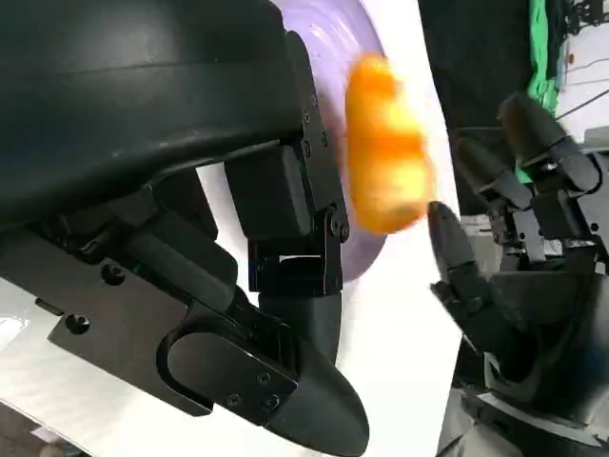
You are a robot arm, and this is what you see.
Which is farther from the spot the photo was taken from, the spot at (496, 179) or the spot at (574, 216)?
[A] the spot at (574, 216)
[B] the spot at (496, 179)
[B]
Camera-to-spot at (402, 169) range?
[A] 0.343m
[B] 0.548m
[C] 0.214m
[D] 0.877m
[C]
Which is closest to the camera between the spot at (376, 139) and the spot at (582, 415)?
[A] the spot at (582, 415)
[B] the spot at (376, 139)
[A]
Checking: how far is the spot at (555, 409) from my camera right now?
[A] 0.229m
[B] 0.147m
[C] 0.095m
[D] 0.355m
[B]
Estimate, in the real 3D scene, the distance from the spot at (317, 18) to the spot at (402, 169).
[A] 0.058m
[B] 0.115m
[B]
What's the depth of the spot at (317, 18) in this frame?
[A] 0.239m
[B] 0.496m
[A]
